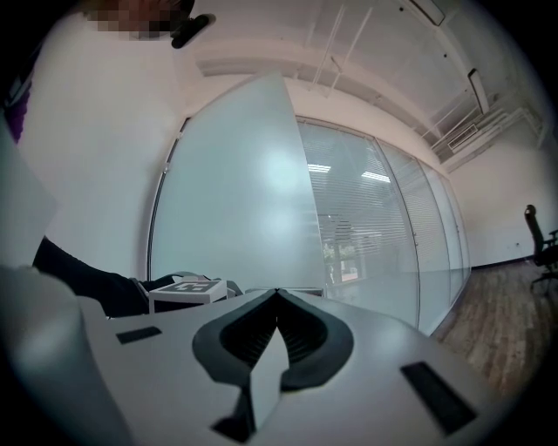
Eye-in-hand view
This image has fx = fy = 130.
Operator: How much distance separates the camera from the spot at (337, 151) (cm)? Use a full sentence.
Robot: In camera coordinates, the spot at (337, 151) has a depth of 102.0 centimeters.
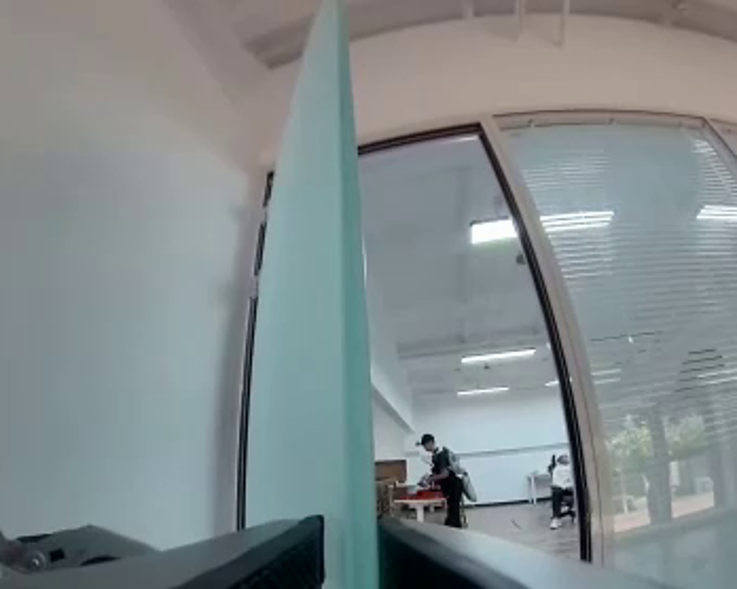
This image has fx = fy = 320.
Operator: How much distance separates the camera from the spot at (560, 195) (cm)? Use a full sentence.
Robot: In camera coordinates, the spot at (560, 195) has a depth of 101.9 centimeters.
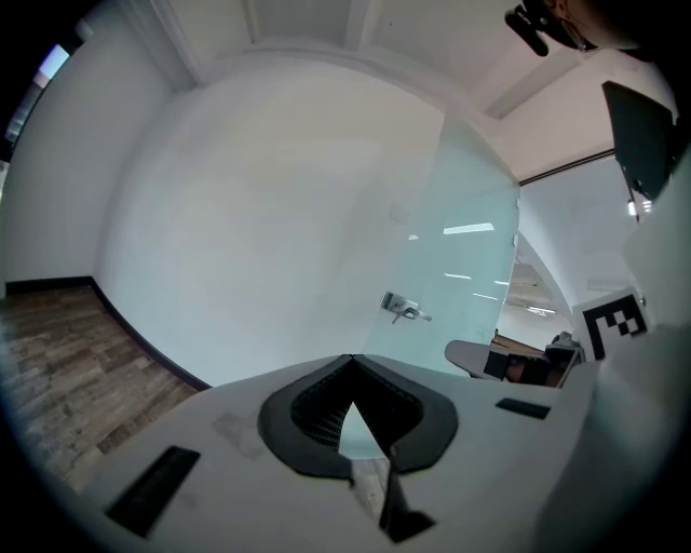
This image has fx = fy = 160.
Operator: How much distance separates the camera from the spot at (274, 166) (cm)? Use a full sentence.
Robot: In camera coordinates, the spot at (274, 166) has a depth of 71.0 centimeters.
